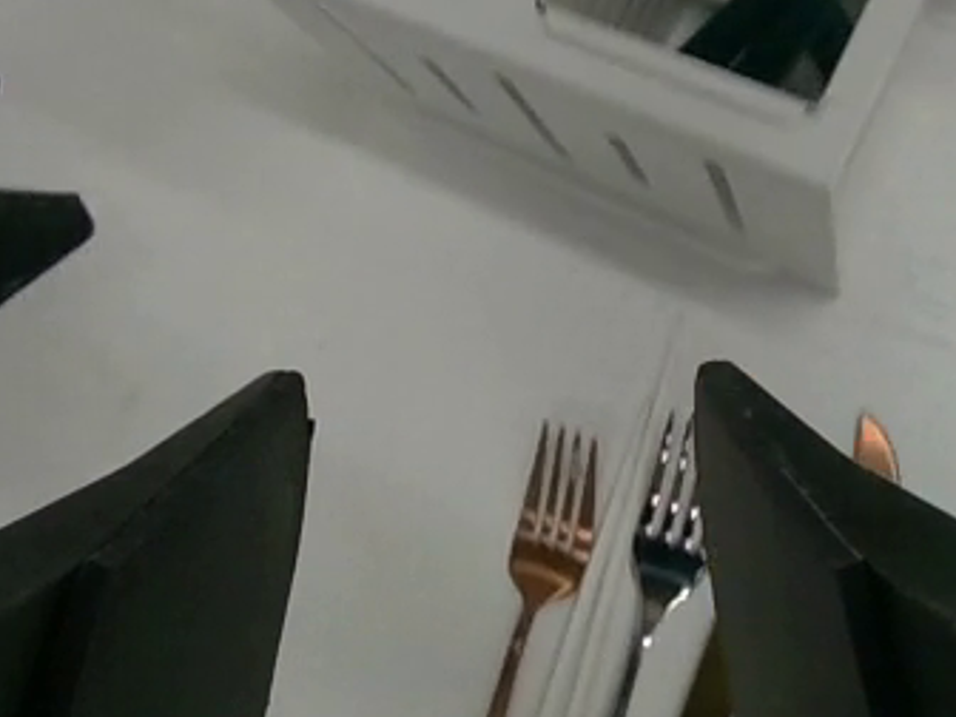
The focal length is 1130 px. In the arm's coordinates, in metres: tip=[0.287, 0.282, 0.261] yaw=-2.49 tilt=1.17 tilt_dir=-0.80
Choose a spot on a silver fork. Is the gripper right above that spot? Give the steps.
Silver fork: pixel (670, 536)
Going straight down, the gripper lands at: (724, 491)
Offset right in the picture: about -0.019 m
Offset up in the picture: about -0.015 m
Picture right, in the arm's axes = (cos(yaw), sin(yaw)) = (cos(-2.49), sin(-2.49)) = (-0.795, -0.606)
Picture up, in the arm's axes = (-sin(yaw), cos(yaw)) = (0.606, -0.795)
Move = offset right * picture right + offset up * picture up = -0.019 * (-0.795, -0.606) + (-0.015) * (0.606, -0.795) = (0.006, 0.023) m
Goal = tip + move = (0.287, 0.282) + (0.006, 0.023) = (0.293, 0.305) m
Length of the move = sqrt(0.006^2 + 0.023^2) = 0.024 m
Lined up (within 0.02 m)? 0.024 >= 0.02, so no
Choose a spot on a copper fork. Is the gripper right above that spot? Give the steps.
Copper fork: pixel (550, 550)
Going straight down, the gripper lands at: (724, 491)
Offset right in the picture: about -0.060 m
Offset up in the picture: about -0.019 m
Picture right, in the arm's axes = (cos(yaw), sin(yaw)) = (cos(-2.49), sin(-2.49)) = (-0.795, -0.606)
Picture up, in the arm's axes = (-sin(yaw), cos(yaw)) = (0.606, -0.795)
Move = offset right * picture right + offset up * picture up = -0.060 * (-0.795, -0.606) + (-0.019) * (0.606, -0.795) = (0.036, 0.051) m
Goal = tip + move = (0.287, 0.282) + (0.036, 0.051) = (0.323, 0.333) m
Length of the move = sqrt(0.036^2 + 0.051^2) = 0.062 m
Lined up (within 0.02 m)? 0.062 >= 0.02, so no
